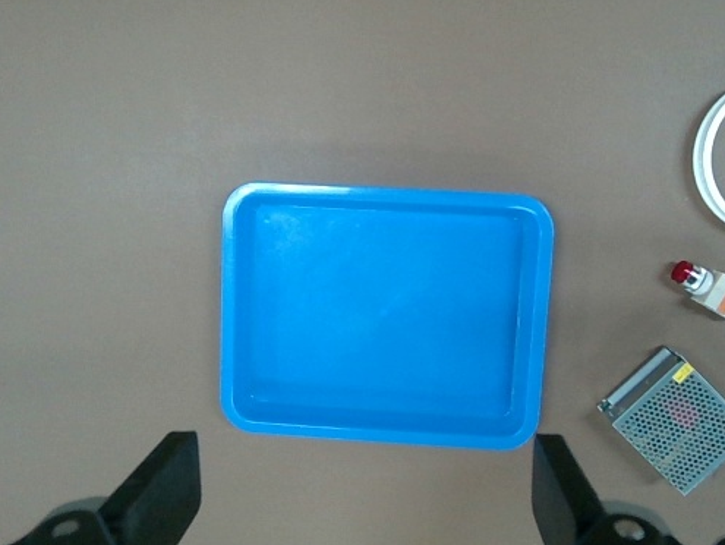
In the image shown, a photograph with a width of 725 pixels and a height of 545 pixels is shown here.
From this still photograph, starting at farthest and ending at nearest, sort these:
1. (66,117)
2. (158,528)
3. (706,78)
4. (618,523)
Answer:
(66,117) → (706,78) → (158,528) → (618,523)

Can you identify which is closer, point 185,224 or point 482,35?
point 482,35

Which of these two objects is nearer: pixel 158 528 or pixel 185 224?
pixel 158 528

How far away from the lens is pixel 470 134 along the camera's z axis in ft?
1.889

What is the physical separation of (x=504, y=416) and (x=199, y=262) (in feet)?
1.205

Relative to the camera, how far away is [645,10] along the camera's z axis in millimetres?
542

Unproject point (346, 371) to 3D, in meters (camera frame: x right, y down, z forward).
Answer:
(-0.016, 0.106, 0.621)

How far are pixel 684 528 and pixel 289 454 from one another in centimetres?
44.3

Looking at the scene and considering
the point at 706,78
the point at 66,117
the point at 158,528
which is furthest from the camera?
the point at 66,117

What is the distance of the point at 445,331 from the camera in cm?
60.5

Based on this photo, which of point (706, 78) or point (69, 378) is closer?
point (706, 78)

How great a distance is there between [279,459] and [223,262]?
228mm

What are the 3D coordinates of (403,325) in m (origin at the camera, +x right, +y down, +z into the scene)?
(0.044, 0.057, 0.608)

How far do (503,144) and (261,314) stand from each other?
31.3cm

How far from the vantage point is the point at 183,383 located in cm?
64.2

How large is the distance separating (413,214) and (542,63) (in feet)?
0.665

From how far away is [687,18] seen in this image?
1.767 feet

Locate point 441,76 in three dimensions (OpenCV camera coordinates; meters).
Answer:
(0.081, -0.201, 0.571)

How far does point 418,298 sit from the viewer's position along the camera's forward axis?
60.3 centimetres

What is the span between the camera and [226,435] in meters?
0.645

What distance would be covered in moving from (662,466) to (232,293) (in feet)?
1.569

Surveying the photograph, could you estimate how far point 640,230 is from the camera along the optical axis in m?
0.570

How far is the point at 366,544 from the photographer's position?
0.645 meters
